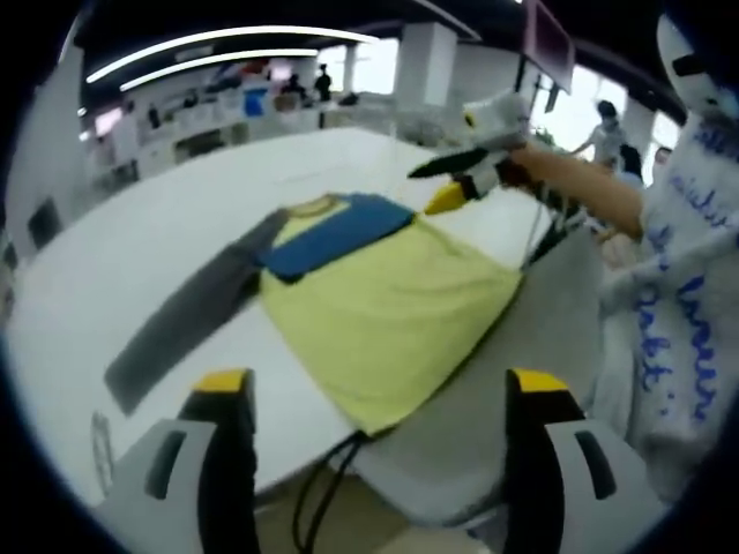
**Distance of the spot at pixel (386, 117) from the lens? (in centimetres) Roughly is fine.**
Its depth is about 234 cm.

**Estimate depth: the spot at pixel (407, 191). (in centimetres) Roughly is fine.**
62 cm.

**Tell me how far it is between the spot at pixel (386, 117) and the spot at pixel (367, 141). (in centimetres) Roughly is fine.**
I'd say 172 cm.

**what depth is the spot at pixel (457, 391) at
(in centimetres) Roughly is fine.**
Roughly 24 cm.

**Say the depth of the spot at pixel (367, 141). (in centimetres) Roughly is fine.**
I'd estimate 103 cm.

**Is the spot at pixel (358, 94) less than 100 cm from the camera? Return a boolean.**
False

